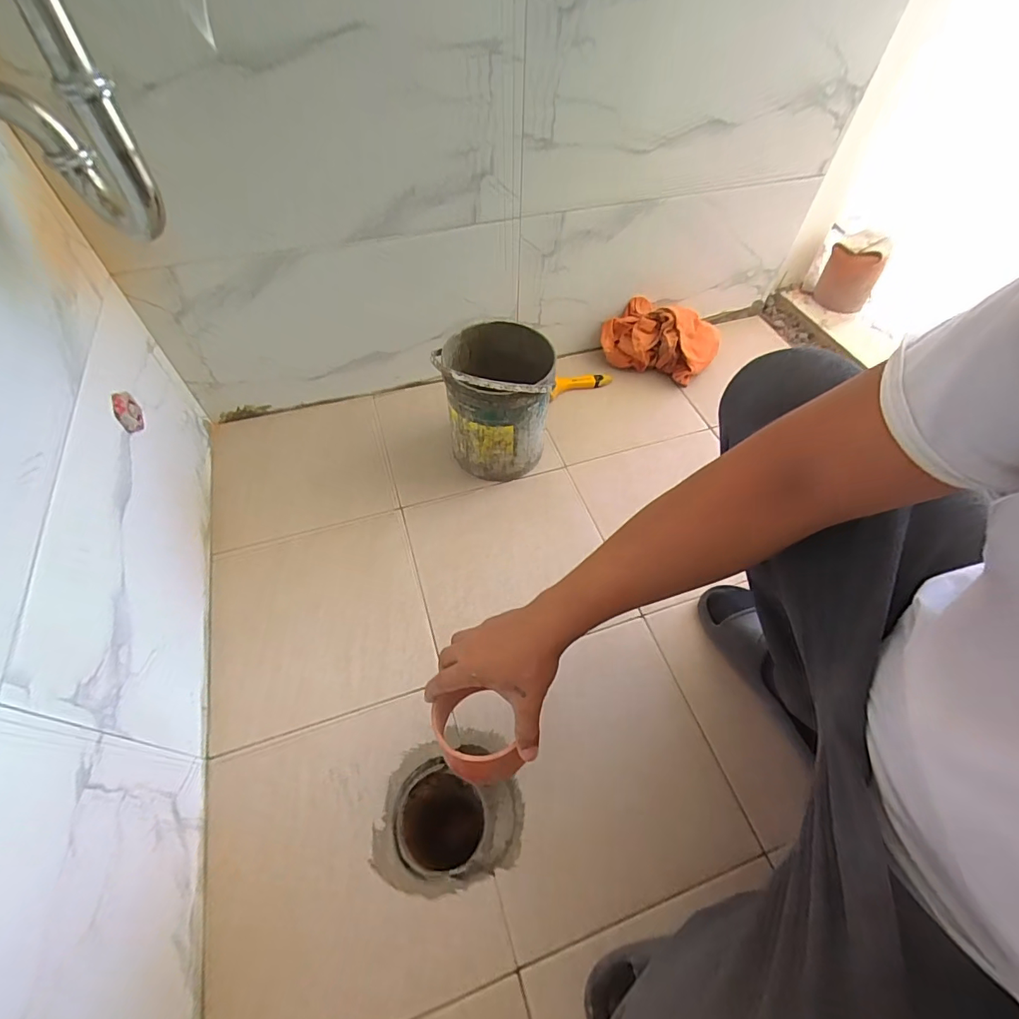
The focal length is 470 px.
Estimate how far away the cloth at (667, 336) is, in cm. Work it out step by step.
Edge pixels: (602, 324), (716, 355)
True size ≈ 24.4 cm
Size in pixels = √((716 − 602)² + (355 − 324)²) = 118 px
Distance = focal length × true size / size in pixels = 470 × 24.4 / 118 = 97.2 cm
